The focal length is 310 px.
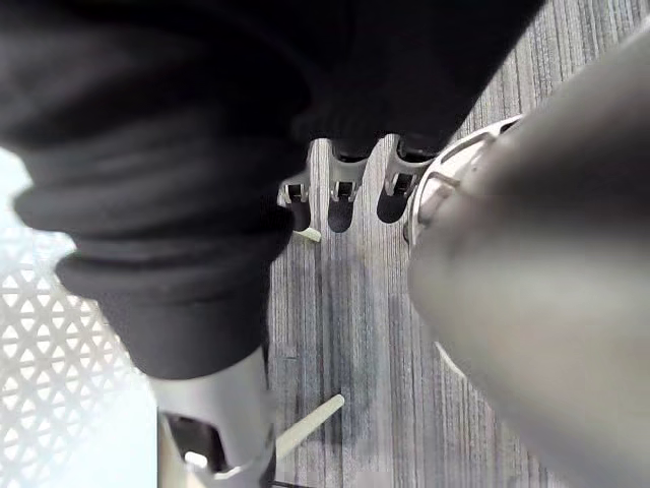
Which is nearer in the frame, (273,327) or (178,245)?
(178,245)

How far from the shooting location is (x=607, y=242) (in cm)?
8.6

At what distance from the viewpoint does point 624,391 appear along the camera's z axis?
0.279 feet

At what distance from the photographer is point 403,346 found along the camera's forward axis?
1.895 ft

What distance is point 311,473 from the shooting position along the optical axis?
2.093 feet

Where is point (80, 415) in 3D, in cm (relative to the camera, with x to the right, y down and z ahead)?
(-16.6, 11.2, 21.6)

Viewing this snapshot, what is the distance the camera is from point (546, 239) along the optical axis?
106mm

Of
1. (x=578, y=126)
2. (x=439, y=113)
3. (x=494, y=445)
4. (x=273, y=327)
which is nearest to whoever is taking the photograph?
(x=439, y=113)

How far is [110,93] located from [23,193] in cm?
2.7

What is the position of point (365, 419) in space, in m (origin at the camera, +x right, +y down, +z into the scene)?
(0.095, 0.318, 0.601)

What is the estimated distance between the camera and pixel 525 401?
12.1cm

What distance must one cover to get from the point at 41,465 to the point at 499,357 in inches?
10.72

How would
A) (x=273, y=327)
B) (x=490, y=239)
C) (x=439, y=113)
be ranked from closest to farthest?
(x=439, y=113) → (x=490, y=239) → (x=273, y=327)

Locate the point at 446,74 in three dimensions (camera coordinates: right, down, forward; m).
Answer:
(0.027, -0.038, 0.065)

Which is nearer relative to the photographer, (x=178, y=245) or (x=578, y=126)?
(x=178, y=245)

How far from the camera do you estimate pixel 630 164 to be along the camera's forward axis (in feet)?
0.28

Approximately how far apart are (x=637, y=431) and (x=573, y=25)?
2.202ft

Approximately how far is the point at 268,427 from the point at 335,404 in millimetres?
555

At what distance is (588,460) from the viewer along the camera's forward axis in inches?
4.24

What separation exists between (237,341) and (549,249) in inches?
4.16

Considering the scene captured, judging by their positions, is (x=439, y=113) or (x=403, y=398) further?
(x=403, y=398)

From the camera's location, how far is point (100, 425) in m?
0.22

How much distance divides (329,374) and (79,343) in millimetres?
482
